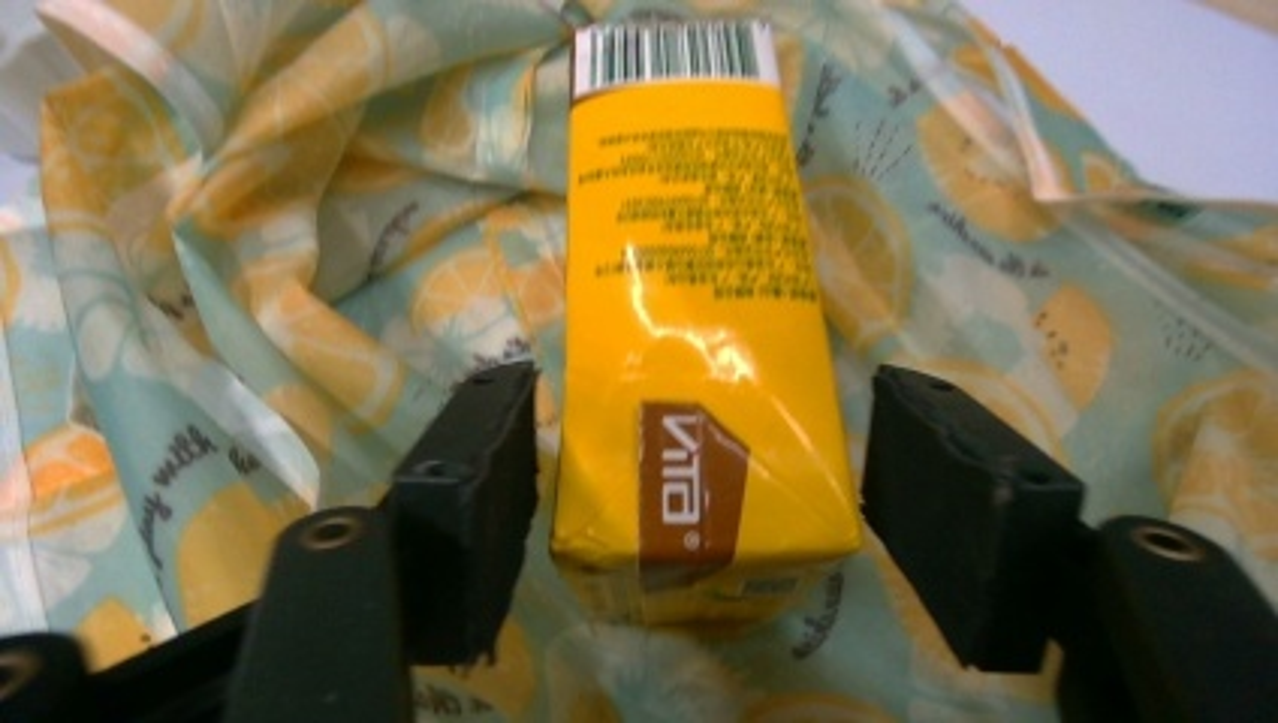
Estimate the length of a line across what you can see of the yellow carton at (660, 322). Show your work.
Real span: about 3.8 cm
Opposite edges: (568, 322), (824, 322)
Span in the image = 824 - 568 = 256 px
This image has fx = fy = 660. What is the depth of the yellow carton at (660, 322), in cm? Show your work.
Depth = focal length * real span / span in the image = 660 * 3.8 / 256 = 9.8 cm
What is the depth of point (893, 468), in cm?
8.9
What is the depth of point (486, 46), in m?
0.176
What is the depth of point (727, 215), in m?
0.104
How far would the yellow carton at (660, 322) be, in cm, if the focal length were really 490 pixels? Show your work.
Depth = focal length * real span / span in the image = 490 * 3.8 / 256 = 7.3 cm
